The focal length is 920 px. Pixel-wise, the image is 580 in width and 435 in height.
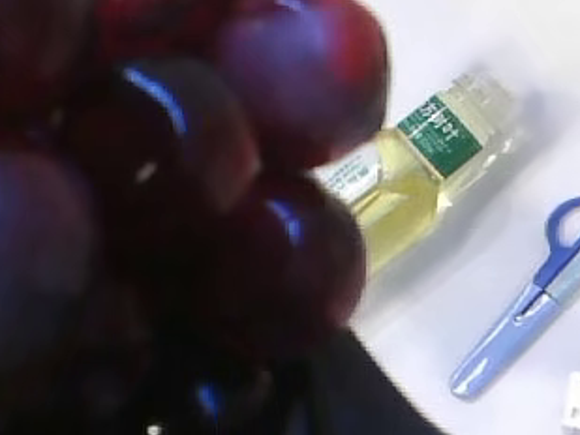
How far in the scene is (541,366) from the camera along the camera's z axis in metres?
0.47

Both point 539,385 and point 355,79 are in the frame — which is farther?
point 539,385

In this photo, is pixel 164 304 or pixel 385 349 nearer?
pixel 164 304

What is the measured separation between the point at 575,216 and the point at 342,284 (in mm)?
418

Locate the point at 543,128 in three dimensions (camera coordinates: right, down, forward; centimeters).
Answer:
(14.3, -5.1, 53.5)

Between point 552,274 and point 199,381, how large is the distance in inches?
16.08

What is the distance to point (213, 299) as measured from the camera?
102mm

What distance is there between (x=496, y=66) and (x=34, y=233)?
1.700 feet

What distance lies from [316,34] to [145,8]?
0.02 metres

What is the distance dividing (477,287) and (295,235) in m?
0.42

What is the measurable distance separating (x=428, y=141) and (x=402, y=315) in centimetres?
9.9

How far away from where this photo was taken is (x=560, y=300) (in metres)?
0.48

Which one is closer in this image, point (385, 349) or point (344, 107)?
point (344, 107)

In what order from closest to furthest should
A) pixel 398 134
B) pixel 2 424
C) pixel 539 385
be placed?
pixel 2 424, pixel 539 385, pixel 398 134

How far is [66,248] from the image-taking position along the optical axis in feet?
0.29

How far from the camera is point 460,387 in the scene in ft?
1.60

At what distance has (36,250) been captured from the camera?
8.7cm

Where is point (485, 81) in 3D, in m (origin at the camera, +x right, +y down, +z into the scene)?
(0.109, -0.077, 0.521)

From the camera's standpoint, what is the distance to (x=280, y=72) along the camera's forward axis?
0.10 metres

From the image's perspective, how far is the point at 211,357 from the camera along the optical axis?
104 mm

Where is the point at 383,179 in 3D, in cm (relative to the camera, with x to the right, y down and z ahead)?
(5.2, -2.2, 51.7)

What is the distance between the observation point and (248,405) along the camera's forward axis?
105 mm

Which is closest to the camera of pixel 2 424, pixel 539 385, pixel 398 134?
pixel 2 424
